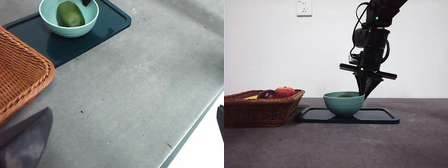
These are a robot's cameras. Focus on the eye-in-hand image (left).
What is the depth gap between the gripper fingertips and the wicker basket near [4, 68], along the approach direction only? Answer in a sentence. Ignoring sideways offset, the wicker basket near [4, 68] is ahead of the fingertips along the gripper's pointing direction by 28.6 cm.
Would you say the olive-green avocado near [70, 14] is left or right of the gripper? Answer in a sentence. In the photo, the olive-green avocado near [70, 14] is found to the left of the gripper.
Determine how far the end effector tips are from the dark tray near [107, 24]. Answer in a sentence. Distance from the claw tips to the dark tray near [107, 24] is estimated at 44.3 cm.
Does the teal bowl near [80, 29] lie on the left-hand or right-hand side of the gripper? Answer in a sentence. Measured against the claw, the teal bowl near [80, 29] lies left.
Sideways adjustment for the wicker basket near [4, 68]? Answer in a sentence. The TCP must translate sideways to align with the wicker basket near [4, 68], by 25.0 cm left.
